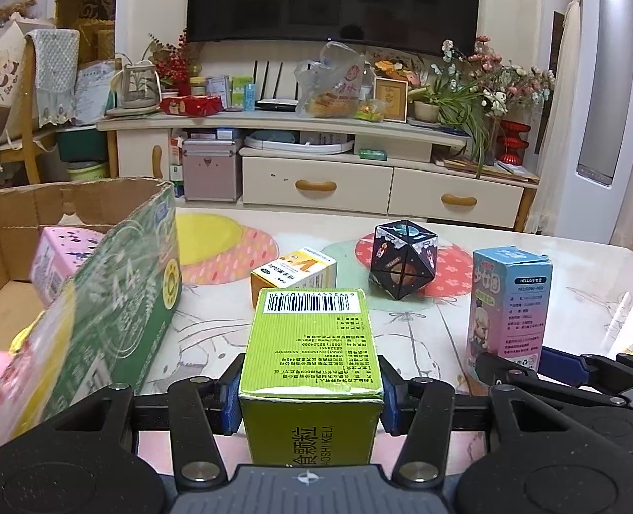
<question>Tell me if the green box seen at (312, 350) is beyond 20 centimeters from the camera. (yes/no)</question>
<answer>No.</answer>
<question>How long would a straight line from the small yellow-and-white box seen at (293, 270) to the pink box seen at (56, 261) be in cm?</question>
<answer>16.1 centimeters.</answer>
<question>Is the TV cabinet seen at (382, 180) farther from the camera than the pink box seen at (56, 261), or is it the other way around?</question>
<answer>The TV cabinet.</answer>
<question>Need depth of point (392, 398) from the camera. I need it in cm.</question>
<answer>10.6 centimeters.</answer>
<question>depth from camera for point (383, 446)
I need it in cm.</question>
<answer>19.0 centimeters.</answer>
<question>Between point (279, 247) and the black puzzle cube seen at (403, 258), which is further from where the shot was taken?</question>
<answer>Point (279, 247).</answer>
